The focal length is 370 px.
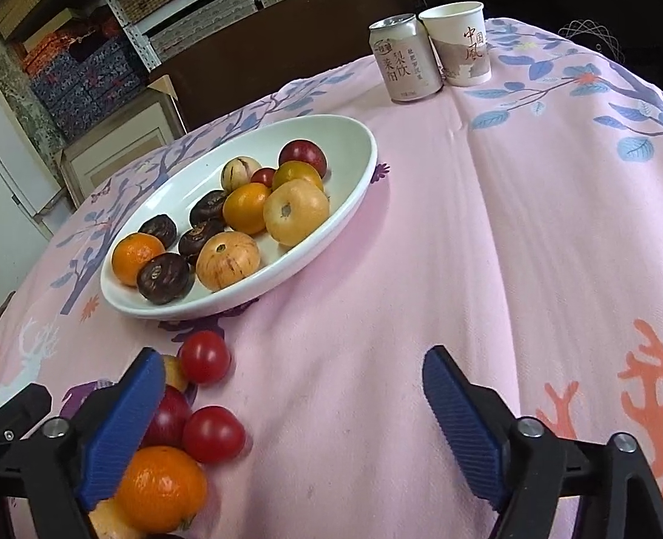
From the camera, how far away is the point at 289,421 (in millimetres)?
170

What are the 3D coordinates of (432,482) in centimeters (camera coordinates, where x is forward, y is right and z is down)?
(12.5, 4.1, 8.2)

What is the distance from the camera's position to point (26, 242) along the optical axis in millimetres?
1102

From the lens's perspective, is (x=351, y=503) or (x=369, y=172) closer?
(x=351, y=503)

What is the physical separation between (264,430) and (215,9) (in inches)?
49.44

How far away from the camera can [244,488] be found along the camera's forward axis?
0.492ft

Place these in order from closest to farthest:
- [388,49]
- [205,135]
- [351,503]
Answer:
[351,503] < [388,49] < [205,135]

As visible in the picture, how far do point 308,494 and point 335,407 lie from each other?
4.3 centimetres

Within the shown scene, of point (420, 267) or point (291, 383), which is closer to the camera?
point (291, 383)

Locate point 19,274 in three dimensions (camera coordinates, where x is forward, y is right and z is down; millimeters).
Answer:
(1048, -1171, 36)

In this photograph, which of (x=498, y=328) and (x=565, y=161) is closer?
(x=498, y=328)

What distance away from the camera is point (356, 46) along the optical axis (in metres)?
0.98

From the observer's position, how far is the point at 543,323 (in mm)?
150

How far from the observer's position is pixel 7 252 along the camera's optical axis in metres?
1.01

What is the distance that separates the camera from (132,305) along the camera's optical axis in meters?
0.25

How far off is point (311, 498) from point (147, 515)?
0.233 feet

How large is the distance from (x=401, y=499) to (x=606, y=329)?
112 millimetres

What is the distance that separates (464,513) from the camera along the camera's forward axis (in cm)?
11.0

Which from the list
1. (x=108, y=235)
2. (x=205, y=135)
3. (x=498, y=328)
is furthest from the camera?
(x=205, y=135)

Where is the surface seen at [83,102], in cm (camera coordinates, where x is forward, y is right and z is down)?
(117.6, -101.0, -68.6)

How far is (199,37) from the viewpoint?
1018 mm

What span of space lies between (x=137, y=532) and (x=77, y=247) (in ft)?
1.55

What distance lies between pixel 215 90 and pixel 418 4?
2.320ft
